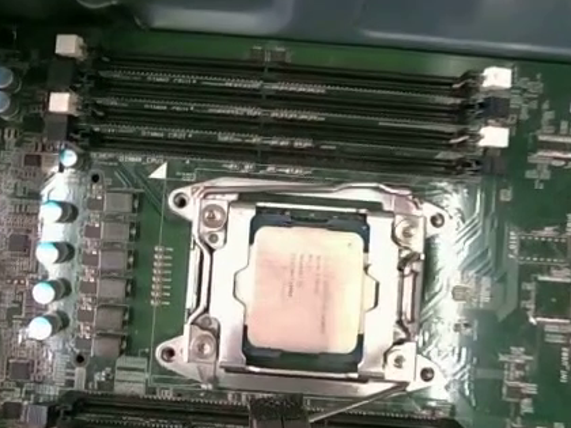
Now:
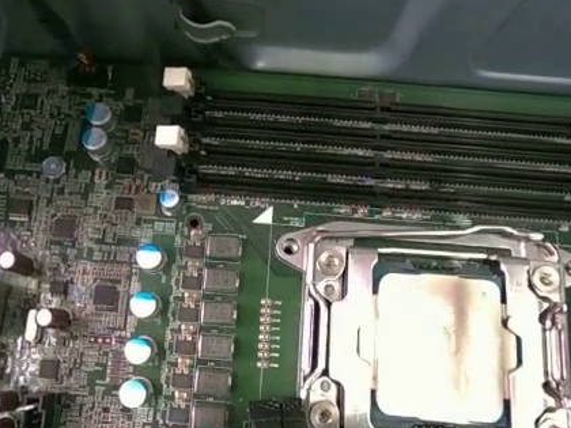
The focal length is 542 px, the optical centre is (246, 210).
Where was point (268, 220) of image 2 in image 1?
[162, 175]
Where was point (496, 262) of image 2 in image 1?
[364, 216]
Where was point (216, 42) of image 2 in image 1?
[108, 6]
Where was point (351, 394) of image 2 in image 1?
[227, 329]
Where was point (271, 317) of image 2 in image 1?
[163, 262]
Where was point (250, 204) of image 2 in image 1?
[147, 160]
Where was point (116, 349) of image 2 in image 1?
[29, 289]
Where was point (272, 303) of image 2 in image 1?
[164, 250]
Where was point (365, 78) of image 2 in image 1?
[259, 35]
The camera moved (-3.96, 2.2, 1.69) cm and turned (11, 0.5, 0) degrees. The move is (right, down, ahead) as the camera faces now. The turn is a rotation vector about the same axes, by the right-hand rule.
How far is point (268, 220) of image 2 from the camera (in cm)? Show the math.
In image 1: (162, 175)
Lens distortion: small
Corrected for the turn = (162, 175) rotated by (-11, -0.5, 0) degrees = (157, 280)
Shift in x = 157 - 268 = -111 px
Pixels from centre = 157 - 246 = -89 px
Depth = (focal length × move right - pixels from centre × move ahead) / shift = (542 × (-3.96) - (-89) × 1.69) / (-111) = (-2146.32 - (-150.41)) / (-111) = -1995.91 / (-111) = 18.0 cm
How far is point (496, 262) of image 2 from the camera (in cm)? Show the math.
In image 1: (364, 216)
Lens distortion: small
Corrected for the turn = (364, 216) rotated by (-11, -0.5, 0) degrees = (361, 321)
Shift in x = 361 - 496 = -135 px
Pixels from centre = 361 - 246 = 115 px
Depth = (focal length × move right - pixels from centre × move ahead) / shift = (542 × (-3.96) - 115 × 1.69) / (-135) = (-2146.32 - 194.35) / (-135) = -2340.67 / (-135) = 17.3 cm
